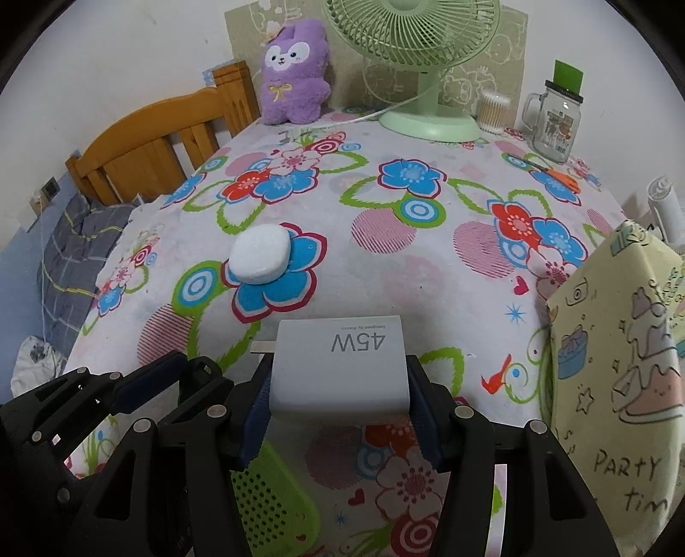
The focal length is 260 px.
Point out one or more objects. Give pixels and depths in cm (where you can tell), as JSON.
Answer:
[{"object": "yellow patterned box", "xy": [620, 364]}, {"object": "flowered tablecloth", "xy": [407, 266], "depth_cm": 18.6}]

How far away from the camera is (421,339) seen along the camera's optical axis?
153 mm

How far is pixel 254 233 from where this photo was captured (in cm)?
19.6

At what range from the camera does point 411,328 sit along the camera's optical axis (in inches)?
6.20

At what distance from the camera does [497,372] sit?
0.440 ft

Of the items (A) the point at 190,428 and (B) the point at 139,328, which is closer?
(A) the point at 190,428

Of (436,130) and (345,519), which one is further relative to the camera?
(436,130)

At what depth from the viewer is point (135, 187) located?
64.1 cm

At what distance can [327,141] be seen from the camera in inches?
12.91

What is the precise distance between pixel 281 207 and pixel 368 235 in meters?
0.094

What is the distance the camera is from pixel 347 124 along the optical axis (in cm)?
36.6

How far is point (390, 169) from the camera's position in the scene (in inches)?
10.49

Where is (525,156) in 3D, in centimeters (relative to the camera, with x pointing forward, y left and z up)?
(29.7, -29.0, 21.6)

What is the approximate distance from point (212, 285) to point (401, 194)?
0.620 feet

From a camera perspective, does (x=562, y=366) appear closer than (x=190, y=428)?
No

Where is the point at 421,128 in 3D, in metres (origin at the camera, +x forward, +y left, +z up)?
(0.315, -0.118, 0.238)

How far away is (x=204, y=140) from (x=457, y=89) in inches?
22.87

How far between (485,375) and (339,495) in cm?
10.6
